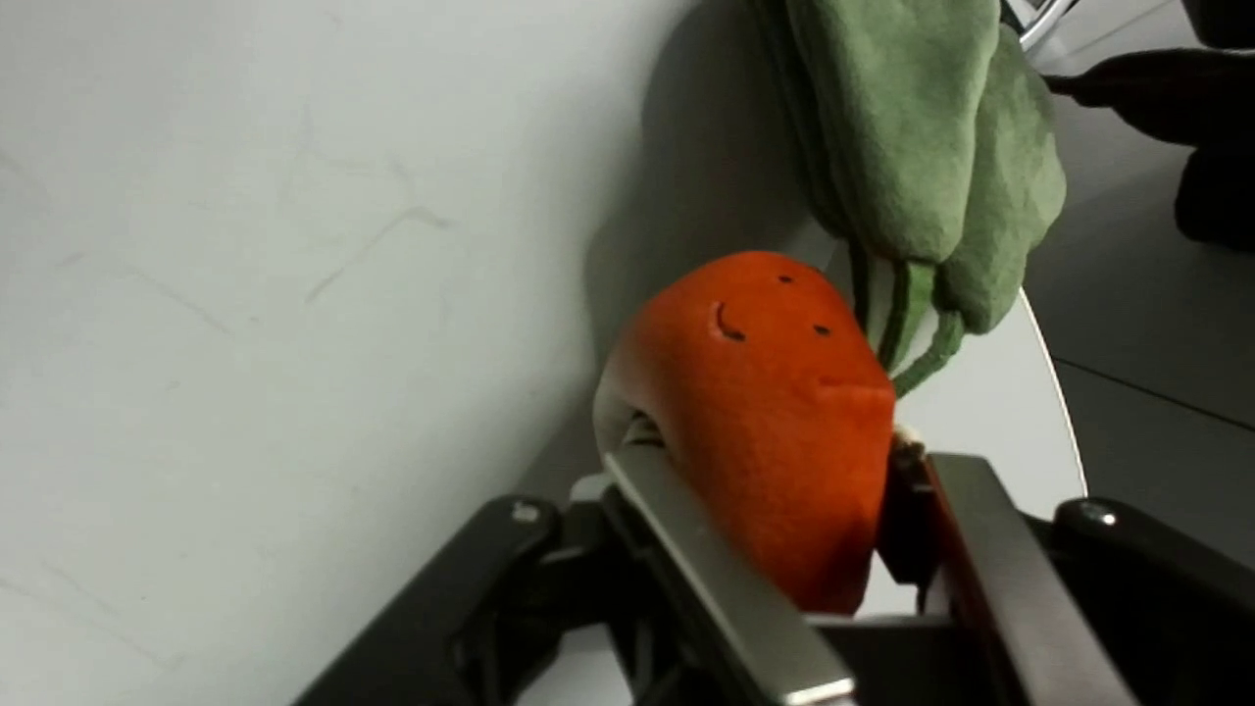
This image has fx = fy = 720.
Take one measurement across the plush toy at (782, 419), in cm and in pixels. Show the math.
Real size: about 5.9 cm
Edge pixels: (642, 308), (885, 500)
Size in the image = sqrt((885 - 642)^2 + (500 - 308)^2) = 310 px
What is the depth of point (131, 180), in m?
0.164
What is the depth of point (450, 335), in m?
0.192
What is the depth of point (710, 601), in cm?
8.7
